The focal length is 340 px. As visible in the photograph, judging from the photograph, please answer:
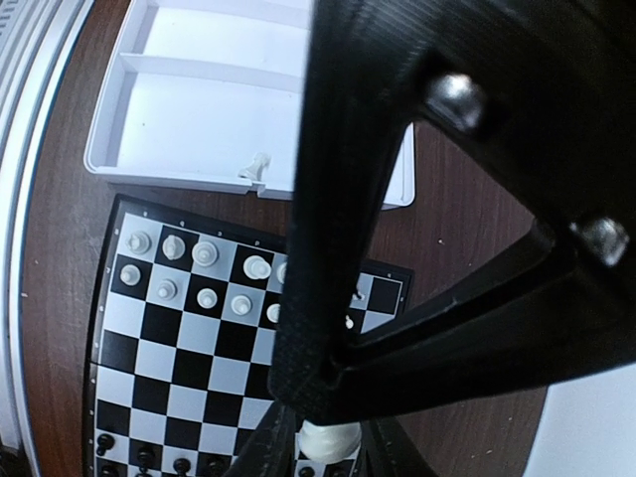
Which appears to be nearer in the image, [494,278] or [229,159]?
[494,278]

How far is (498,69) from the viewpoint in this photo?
0.090ft

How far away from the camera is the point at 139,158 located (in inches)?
9.87

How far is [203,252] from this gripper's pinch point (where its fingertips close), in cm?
19.1

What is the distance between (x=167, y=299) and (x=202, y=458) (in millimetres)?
150

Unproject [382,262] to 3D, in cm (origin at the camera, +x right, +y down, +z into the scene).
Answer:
(5.5, 2.5, 31.1)

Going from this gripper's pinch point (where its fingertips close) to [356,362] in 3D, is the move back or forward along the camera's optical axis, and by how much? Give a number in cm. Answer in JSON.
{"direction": "back", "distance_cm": 3.6}

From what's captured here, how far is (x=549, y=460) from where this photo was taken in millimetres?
413

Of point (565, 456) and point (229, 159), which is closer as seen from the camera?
point (229, 159)

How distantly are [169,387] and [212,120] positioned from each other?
23.0 centimetres

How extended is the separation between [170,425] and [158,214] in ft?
0.59

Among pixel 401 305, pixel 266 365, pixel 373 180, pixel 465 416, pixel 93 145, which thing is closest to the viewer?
pixel 373 180

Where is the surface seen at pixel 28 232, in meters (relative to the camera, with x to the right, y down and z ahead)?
(-0.256, -0.003, 0.215)

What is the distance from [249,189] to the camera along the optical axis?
271 millimetres

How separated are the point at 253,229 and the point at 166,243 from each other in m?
0.07

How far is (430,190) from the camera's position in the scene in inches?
13.90

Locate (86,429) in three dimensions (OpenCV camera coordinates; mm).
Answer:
(-206, 169, 210)

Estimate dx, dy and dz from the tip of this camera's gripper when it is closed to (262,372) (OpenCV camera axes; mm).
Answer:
(-53, 61, 176)

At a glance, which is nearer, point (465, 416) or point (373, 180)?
point (373, 180)

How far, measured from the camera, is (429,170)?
354mm

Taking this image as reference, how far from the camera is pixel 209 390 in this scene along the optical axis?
0.823 ft

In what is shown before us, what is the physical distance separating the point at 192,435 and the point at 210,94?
30.1 centimetres

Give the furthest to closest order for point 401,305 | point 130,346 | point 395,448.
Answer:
point 401,305 → point 130,346 → point 395,448

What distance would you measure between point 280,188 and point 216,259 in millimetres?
76

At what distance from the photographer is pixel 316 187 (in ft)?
0.13

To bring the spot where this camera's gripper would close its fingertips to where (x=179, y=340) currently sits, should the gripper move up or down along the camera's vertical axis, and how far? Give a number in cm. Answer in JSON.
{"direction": "down", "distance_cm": 2.9}

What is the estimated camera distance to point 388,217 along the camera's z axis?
0.33 m
